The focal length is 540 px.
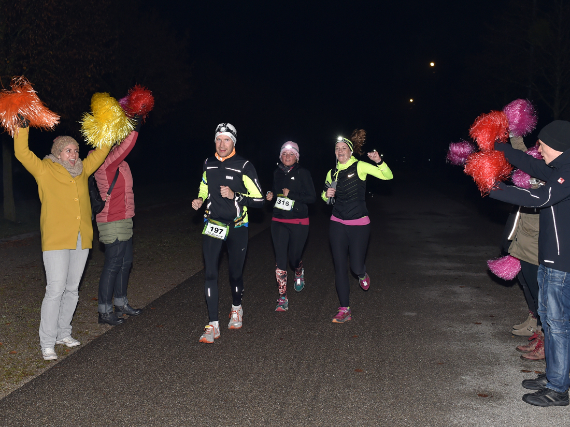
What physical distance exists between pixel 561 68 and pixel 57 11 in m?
21.2

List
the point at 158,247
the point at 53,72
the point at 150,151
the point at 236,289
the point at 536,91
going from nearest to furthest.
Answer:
1. the point at 236,289
2. the point at 158,247
3. the point at 53,72
4. the point at 536,91
5. the point at 150,151

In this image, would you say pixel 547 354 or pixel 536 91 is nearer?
pixel 547 354

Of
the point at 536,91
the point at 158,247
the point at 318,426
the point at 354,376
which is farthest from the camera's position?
the point at 536,91

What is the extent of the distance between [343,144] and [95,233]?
871cm

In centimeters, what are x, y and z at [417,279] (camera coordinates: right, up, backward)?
(212, -106, -866)

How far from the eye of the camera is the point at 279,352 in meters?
5.22

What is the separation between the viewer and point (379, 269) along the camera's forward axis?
373 inches

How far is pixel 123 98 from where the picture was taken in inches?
244

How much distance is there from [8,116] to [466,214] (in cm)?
1652

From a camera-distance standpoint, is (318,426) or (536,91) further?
(536,91)

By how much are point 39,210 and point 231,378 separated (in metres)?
15.0

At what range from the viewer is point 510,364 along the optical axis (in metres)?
4.95

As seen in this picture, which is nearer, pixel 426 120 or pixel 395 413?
pixel 395 413

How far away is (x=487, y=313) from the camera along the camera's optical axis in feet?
21.8

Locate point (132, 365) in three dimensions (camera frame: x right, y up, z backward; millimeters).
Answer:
(-1375, -1368, -4890)

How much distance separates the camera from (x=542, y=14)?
80.0ft

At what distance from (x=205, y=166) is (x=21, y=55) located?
33.4 feet

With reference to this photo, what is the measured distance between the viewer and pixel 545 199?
3.95m

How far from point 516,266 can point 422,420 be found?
2.43m

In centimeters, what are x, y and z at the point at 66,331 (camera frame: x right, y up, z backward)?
(-219, -118, -544)

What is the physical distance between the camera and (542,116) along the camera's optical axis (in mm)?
31214

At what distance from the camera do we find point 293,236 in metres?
6.99
